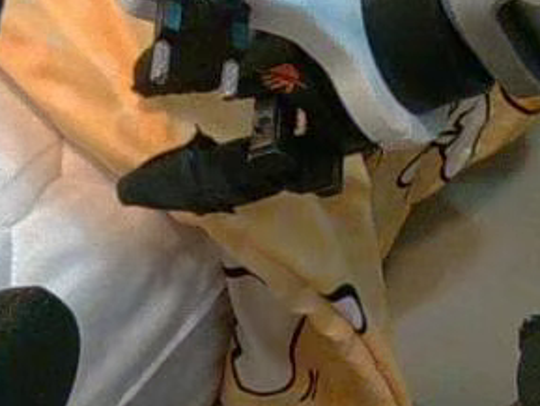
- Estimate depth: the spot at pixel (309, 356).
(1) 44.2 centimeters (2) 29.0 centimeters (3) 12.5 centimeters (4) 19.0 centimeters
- (1)
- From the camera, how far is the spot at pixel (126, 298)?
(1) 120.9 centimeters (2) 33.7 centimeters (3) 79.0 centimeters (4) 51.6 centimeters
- (2)
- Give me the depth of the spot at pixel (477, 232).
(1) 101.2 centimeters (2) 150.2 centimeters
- (1)
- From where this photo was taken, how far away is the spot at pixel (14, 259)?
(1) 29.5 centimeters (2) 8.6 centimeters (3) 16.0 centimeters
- (1)
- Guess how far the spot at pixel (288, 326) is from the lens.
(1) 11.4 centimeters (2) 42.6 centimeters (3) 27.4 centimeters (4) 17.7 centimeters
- (2)
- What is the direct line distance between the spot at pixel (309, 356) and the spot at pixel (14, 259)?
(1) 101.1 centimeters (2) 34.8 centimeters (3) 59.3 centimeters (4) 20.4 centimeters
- (4)
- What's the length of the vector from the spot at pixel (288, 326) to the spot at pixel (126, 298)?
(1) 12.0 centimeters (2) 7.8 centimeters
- (1)
